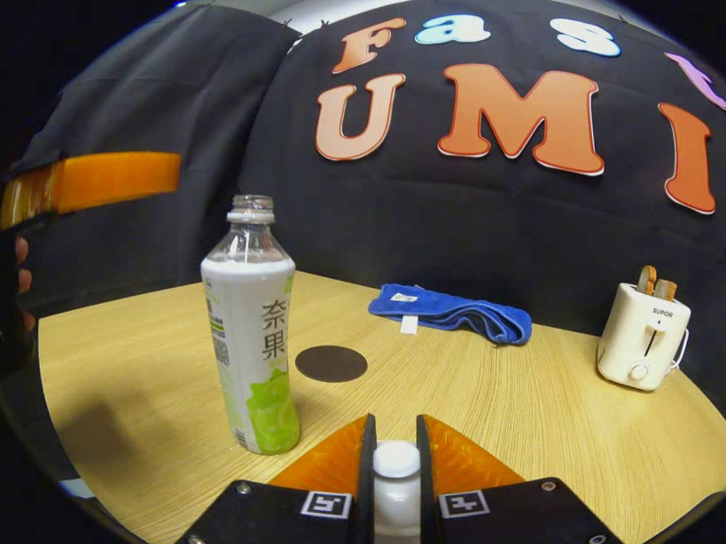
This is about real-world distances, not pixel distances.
Measure how far the spot at pixel x=487, y=110 and the spot at pixel x=448, y=310 are from each other. No need to be exact. Tell me briefly.
Around 0.50 m, point to point.
At what distance from the camera does the spot at pixel x=484, y=254 appear? No need to be exact. Answer in a sentence.
The spot at pixel x=484, y=254 sits about 0.56 m away.
Estimate, in the real 3D scene, the distance from the spot at pixel x=486, y=446 to the spot at pixel x=624, y=341. No need to be exact. Tell me briefly.
Roughly 0.27 m in a straight line.
Need the farther of the spot at pixel x=415, y=478 and the spot at pixel x=487, y=110 from the camera. Answer in a sentence.
The spot at pixel x=487, y=110 sits farther back.
Compared to the spot at pixel x=624, y=341, how much farther from the lens is the spot at pixel x=448, y=310? No need to be exact. Tell me briefly.
Roughly 0.25 m.
Let me know the depth of the spot at pixel x=444, y=298. No need to be exact. Answer in a sentence.
I'd estimate 0.60 m.
